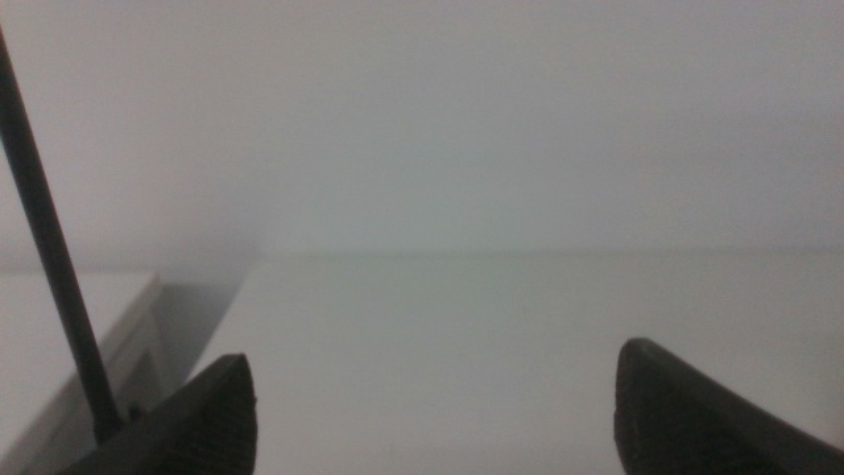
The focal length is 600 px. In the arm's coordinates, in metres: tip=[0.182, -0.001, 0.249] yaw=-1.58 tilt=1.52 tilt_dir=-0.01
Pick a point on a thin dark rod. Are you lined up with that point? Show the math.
Thin dark rod: pixel (53, 251)
Where the gripper would land, going straight down: below the picture
Gap right in the picture ≈ -0.263 m
Gap up in the picture ≈ 0.285 m
Picture right, in the arm's axes = (cos(yaw), sin(yaw)) = (cos(-1.58), sin(-1.58)) = (-0.009, -1.000)
Picture up, in the arm's axes = (-sin(yaw), cos(yaw)) = (1.000, -0.009)
Move = gap right × picture right + gap up × picture up = -0.263 × (-0.009, -1.000) + 0.285 × (1.000, -0.009) = (0.287, 0.260) m
Goal = tip + move = (0.182, -0.001) + (0.287, 0.260) = (0.469, 0.259) m
Distance to move = √(0.287² + 0.260²) = 0.387 m
Lined up (within 0.02 m)? 0.387 ≥ 0.02, so no
